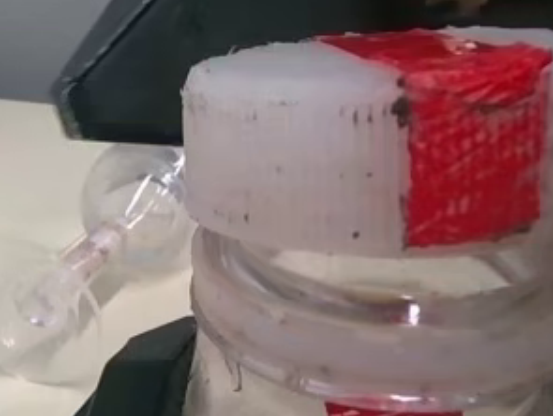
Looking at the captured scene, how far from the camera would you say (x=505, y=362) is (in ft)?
0.20

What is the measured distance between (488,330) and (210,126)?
2.8 centimetres

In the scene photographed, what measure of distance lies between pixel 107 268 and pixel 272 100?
1.061ft

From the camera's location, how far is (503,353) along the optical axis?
0.06 m

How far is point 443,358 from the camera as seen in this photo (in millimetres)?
60

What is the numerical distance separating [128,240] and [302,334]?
31.1 cm

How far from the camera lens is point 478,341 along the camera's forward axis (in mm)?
60

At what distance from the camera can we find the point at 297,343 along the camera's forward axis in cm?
6.2

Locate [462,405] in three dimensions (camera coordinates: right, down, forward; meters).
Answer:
(0.016, 0.017, 0.061)

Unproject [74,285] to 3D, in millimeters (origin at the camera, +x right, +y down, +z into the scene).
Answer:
(-86, 34, 316)

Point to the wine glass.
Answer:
[66,280]

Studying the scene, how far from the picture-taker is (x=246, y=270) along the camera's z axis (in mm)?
63

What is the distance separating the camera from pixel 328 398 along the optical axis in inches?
2.46

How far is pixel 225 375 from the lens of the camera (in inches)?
2.67
